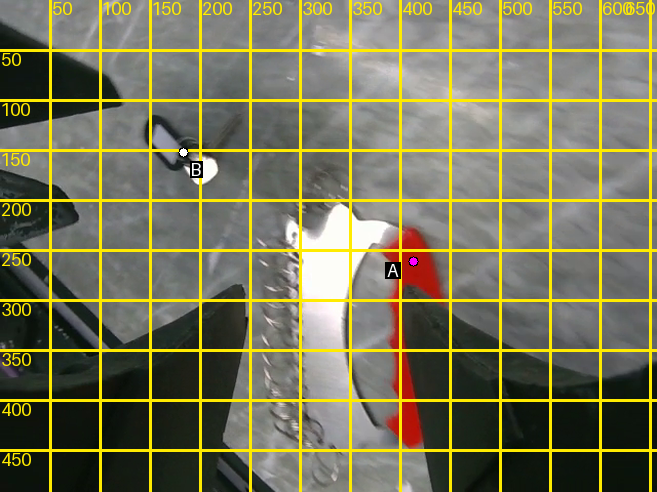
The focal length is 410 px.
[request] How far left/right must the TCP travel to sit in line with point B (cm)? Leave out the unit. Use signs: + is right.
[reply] -9.2
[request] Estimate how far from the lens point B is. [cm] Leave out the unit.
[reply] 25.3
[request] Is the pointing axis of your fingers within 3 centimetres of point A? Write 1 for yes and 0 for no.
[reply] 0
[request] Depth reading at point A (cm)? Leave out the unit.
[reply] 20.0
